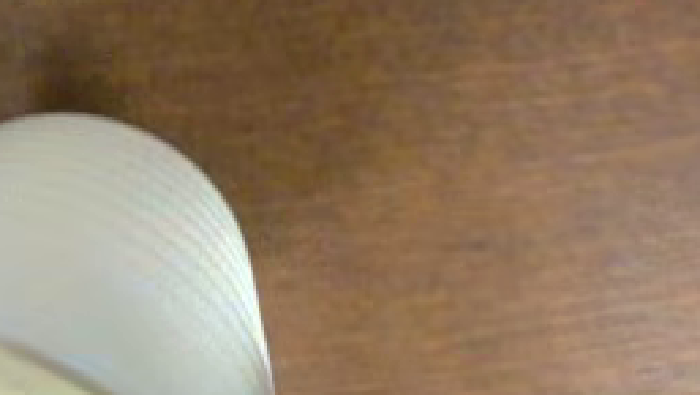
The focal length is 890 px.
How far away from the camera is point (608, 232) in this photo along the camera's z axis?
0.18 m

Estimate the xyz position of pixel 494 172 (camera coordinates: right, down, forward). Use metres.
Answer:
(0.027, -0.005, 0.172)

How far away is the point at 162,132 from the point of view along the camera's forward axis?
0.17 meters

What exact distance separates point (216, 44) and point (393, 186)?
43 mm

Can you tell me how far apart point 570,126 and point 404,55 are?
35mm

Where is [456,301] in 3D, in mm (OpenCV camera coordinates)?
(20, 20, 176)

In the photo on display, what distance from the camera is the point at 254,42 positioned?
16.4 centimetres

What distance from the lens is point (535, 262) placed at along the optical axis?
0.576 feet

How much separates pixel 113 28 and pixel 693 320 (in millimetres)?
126

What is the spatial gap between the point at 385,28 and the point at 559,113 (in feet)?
0.12

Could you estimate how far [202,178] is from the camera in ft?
0.55

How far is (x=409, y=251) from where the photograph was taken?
174mm

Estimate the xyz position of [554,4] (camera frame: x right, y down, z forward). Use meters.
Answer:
(0.038, -0.036, 0.167)

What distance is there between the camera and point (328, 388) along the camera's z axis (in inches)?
7.00

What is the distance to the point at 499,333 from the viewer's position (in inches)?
7.01

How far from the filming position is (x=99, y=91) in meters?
0.16

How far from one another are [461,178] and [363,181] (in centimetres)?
1.9

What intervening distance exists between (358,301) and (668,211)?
6.2 centimetres
